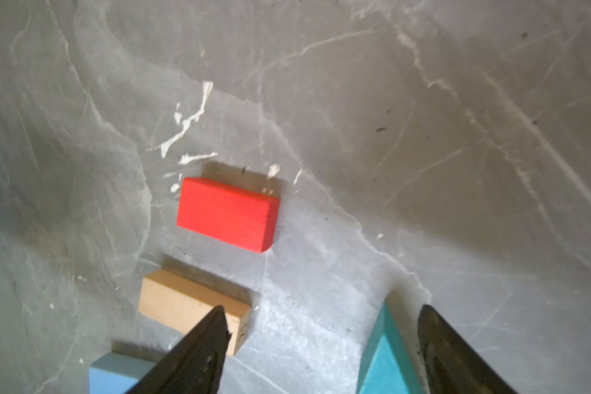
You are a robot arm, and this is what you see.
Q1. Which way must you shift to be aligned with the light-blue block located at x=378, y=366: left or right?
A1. right

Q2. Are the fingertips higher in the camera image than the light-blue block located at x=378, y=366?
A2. yes

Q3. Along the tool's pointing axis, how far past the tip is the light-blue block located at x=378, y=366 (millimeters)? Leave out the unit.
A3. 10

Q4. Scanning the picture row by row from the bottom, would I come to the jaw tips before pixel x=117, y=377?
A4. no

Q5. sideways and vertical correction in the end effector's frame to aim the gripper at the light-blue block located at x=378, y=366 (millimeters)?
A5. right: 34, then down: 51

